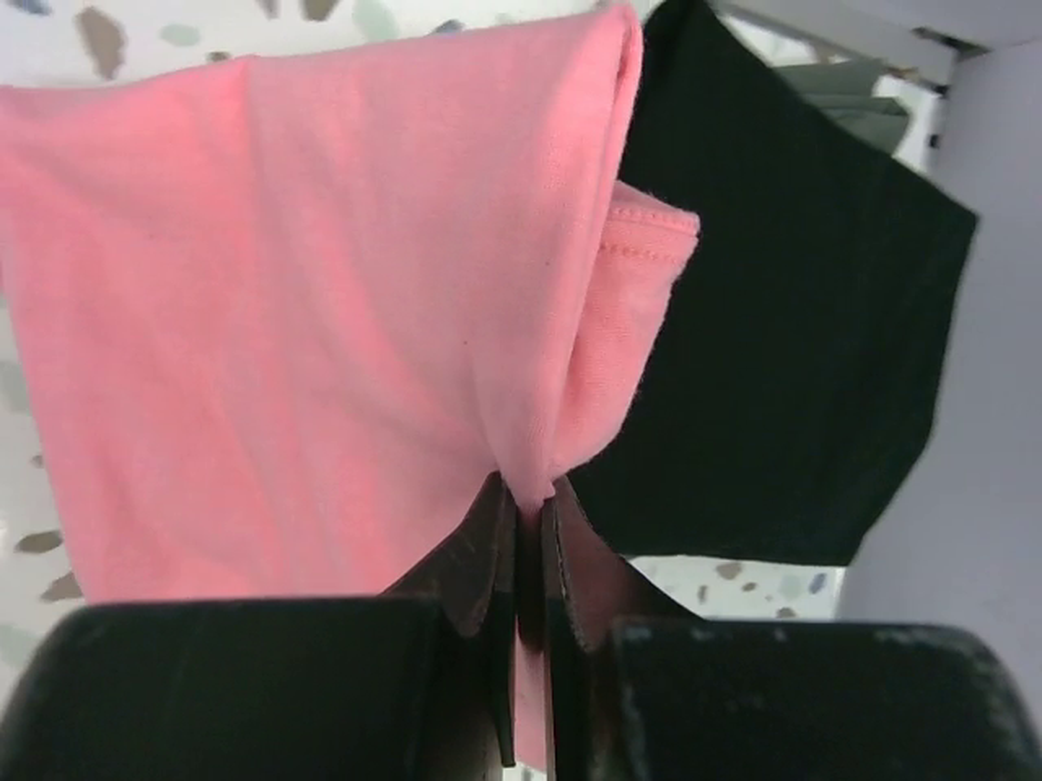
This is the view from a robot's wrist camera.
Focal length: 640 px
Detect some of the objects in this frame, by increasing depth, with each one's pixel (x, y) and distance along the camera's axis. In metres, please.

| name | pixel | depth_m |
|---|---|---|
| gray cloth | [842, 91] | 0.327 |
| black cloth | [787, 392] | 0.348 |

